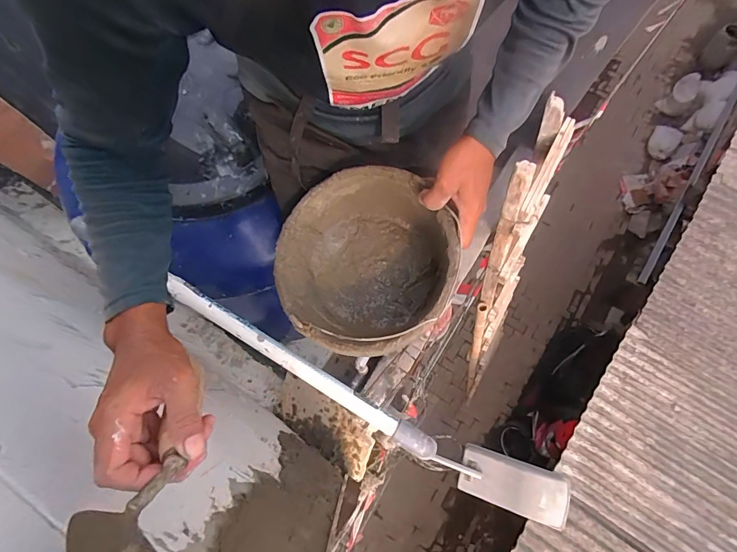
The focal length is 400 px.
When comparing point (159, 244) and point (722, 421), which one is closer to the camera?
point (159, 244)

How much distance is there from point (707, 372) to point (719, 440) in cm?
31.5

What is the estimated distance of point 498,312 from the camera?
2.155m

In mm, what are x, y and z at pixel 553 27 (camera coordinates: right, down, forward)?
(188, -253, 411)

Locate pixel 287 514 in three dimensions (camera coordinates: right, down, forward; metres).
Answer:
(-0.121, 0.357, 0.603)

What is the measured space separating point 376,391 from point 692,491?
1.700 meters

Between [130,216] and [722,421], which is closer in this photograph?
[130,216]

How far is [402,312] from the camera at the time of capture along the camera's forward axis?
1.974 ft

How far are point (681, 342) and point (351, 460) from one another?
1887 millimetres

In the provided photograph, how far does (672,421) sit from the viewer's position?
195.8 cm

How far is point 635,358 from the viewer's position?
2034 mm

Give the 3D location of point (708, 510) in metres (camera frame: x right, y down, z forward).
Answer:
(1.539, 1.063, 1.825)

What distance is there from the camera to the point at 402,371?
51.05 inches

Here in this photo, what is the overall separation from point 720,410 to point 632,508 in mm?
650

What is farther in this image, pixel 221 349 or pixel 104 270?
pixel 221 349

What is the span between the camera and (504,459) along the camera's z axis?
122.3 centimetres

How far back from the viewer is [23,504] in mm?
302

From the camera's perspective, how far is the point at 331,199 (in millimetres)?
592

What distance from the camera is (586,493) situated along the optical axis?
1927 mm

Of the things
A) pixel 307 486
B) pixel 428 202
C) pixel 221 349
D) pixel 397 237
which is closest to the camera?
pixel 428 202

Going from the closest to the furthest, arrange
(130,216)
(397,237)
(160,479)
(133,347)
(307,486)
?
1. (160,479)
2. (133,347)
3. (130,216)
4. (397,237)
5. (307,486)

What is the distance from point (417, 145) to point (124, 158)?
43.5 cm

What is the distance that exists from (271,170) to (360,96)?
10.34 inches
